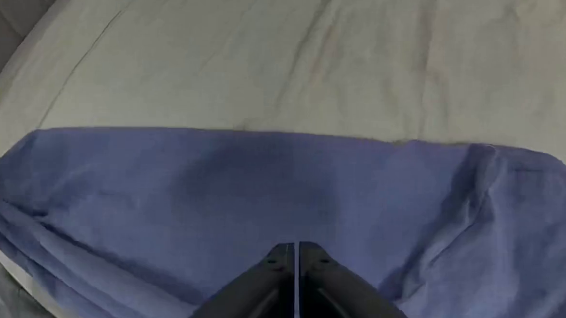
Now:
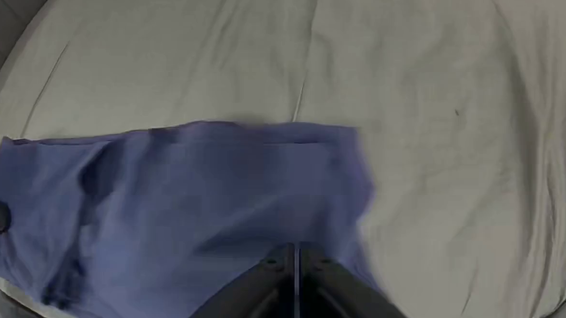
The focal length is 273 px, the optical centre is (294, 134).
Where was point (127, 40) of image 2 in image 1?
[202, 20]
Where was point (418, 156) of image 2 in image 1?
[516, 225]
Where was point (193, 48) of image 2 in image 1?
[287, 49]
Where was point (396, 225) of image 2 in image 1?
[489, 290]
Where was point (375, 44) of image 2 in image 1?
[487, 96]
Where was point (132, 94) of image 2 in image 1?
[207, 85]
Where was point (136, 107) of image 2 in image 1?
[211, 102]
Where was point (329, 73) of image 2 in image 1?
[444, 118]
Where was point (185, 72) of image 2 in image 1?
[278, 75]
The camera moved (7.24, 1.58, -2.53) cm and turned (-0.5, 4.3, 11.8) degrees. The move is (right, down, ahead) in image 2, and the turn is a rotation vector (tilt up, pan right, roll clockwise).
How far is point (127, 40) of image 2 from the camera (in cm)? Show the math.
Match in image 1: (202, 20)
Lens distortion: too large to triangulate
Depth ≈ 33.5 cm
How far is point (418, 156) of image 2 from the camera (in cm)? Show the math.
Match in image 1: (516, 225)
Lens distortion: too large to triangulate
Depth ≈ 19.1 cm
